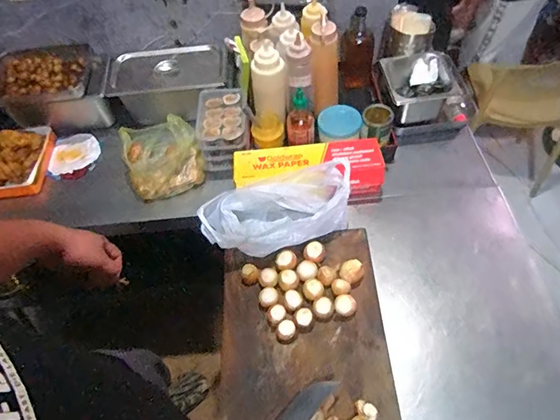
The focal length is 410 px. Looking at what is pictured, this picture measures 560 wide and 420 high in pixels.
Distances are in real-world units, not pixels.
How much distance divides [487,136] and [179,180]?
161.2 centimetres

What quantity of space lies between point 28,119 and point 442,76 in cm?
109.2

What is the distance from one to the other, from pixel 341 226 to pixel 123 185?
57.0 centimetres

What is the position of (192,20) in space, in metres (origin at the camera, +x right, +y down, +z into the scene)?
(-0.229, -0.495, 1.080)

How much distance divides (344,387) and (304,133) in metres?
0.56

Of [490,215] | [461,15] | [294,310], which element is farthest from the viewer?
[461,15]

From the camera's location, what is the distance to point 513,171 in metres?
1.93

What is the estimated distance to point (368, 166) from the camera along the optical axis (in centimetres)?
93.4

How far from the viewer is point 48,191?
1.06m

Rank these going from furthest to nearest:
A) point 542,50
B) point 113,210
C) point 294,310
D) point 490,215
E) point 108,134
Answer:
point 542,50 > point 108,134 > point 113,210 > point 490,215 > point 294,310

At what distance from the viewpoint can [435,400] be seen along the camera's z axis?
2.347 feet

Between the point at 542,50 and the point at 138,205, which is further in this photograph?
the point at 542,50

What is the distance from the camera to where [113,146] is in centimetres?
116.0

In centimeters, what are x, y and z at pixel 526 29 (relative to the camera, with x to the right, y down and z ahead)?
(104.5, -76.8, 175.0)

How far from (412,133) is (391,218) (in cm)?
26.1

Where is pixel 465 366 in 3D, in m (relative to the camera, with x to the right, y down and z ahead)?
(0.331, 0.280, 0.736)

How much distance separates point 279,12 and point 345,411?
2.836ft

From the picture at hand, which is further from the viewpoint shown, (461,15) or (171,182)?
(461,15)

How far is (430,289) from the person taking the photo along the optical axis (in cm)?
82.8

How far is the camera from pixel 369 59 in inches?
45.70

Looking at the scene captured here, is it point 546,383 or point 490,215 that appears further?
point 490,215

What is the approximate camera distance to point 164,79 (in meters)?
1.10

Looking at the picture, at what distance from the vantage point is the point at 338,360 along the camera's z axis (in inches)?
28.64
